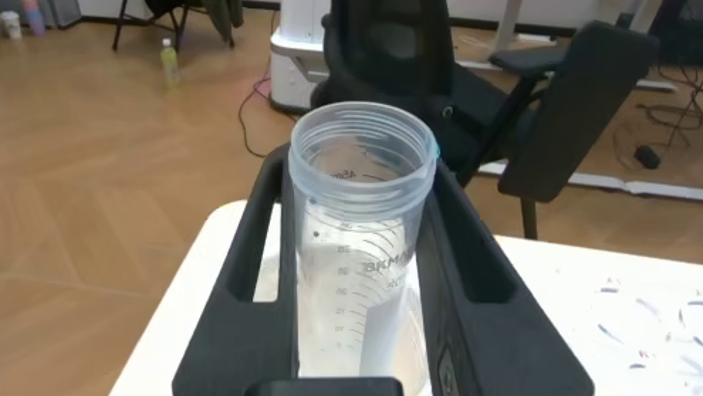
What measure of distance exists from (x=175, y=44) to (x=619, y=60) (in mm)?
2000

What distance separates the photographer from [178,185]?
1461 millimetres

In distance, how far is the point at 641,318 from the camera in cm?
27.8

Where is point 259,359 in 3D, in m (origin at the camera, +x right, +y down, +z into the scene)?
(-0.015, 0.026, 0.075)

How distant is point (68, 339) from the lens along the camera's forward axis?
100.8 centimetres

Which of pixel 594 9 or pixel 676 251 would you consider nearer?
pixel 594 9

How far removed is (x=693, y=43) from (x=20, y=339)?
325.4cm

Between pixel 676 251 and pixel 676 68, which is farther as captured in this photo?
pixel 676 68

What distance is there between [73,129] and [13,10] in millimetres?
1359

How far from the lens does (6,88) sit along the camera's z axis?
1850 mm

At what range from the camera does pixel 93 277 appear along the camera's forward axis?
114.5 cm

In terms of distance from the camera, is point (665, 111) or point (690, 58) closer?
point (665, 111)

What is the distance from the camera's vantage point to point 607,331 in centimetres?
26.6

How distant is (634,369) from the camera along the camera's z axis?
24.9 centimetres

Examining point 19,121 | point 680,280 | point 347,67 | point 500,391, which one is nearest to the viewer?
point 500,391

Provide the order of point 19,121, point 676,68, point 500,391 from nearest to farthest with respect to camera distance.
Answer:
point 500,391 < point 19,121 < point 676,68

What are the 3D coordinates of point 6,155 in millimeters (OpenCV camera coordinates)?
(-1210, -148, 1497)

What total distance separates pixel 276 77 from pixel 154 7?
105.3cm

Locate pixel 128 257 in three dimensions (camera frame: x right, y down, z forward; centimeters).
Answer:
(-60.7, 16.3, 120.7)

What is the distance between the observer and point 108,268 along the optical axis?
46.07 inches

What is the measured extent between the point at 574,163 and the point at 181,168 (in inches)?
46.76

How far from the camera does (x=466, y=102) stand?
0.994m

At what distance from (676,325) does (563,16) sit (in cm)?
308.2
